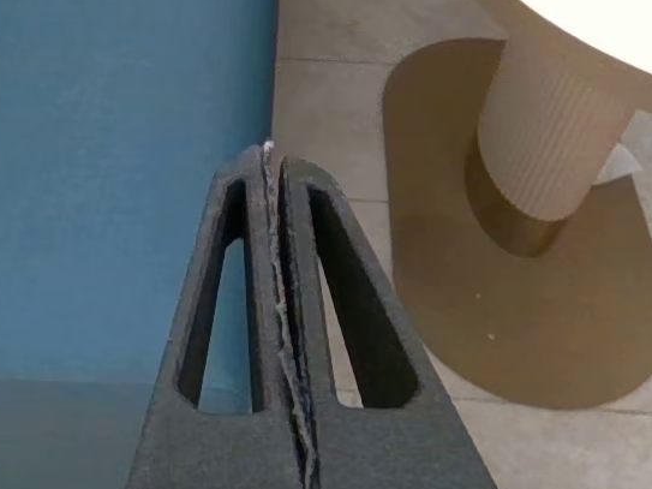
am i right that the point at [64, 454] is further from camera than the point at [623, 306]
=> No
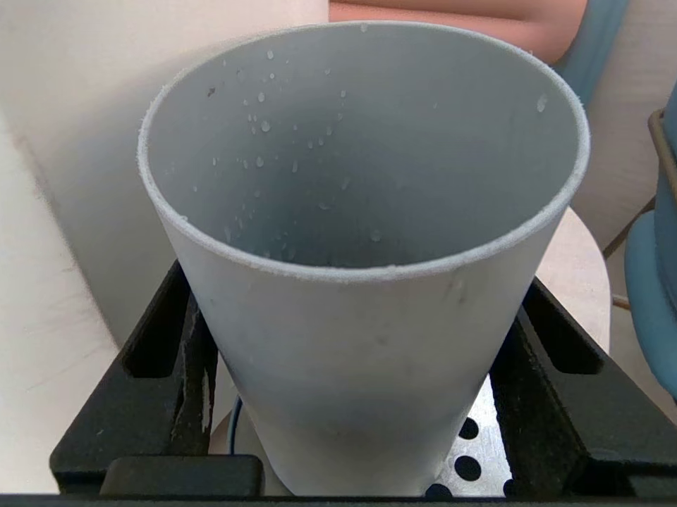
am i right that the point at [286, 309] is further from camera than the point at [643, 53]
=> No
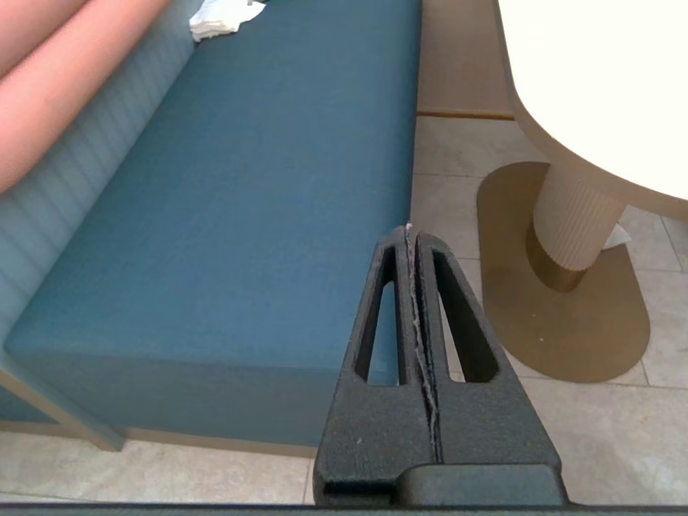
am i right that the point at [365, 174] is further from camera than the point at [601, 36]
=> Yes
